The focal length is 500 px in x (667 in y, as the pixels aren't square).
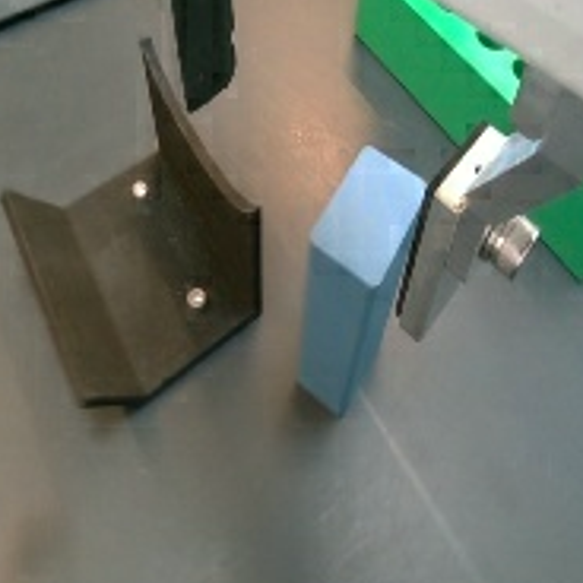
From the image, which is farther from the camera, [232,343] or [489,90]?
[489,90]

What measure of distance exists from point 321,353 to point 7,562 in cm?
17.0

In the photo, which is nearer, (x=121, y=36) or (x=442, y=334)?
(x=442, y=334)

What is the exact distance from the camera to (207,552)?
24.3 cm

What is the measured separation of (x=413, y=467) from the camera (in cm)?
26.5

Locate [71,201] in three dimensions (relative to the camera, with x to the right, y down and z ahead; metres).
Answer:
(-0.148, -0.046, 0.327)

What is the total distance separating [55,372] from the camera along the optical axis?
0.28 m

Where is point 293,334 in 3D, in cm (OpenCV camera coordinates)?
(0.1, 1.9, 29.4)

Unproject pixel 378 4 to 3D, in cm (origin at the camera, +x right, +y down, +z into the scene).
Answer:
(6.6, -16.4, 37.3)

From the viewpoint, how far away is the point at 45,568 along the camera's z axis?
0.24 m

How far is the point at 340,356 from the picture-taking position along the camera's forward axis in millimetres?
235

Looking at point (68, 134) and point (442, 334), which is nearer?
point (442, 334)

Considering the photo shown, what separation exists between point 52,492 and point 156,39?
0.28 metres

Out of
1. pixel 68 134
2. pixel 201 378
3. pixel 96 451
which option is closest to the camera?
pixel 96 451

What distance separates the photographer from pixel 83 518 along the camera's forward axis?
246 millimetres

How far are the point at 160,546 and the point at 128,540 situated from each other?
16mm

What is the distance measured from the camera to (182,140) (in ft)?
0.93

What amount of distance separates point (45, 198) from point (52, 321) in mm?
107

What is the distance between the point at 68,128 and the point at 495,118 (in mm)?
298

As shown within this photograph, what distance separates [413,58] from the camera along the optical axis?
1.198 ft

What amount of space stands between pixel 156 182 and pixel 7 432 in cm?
14.4

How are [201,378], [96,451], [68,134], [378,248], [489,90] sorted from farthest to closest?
[68,134]
[489,90]
[201,378]
[96,451]
[378,248]

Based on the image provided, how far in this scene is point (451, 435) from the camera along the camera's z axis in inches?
10.75
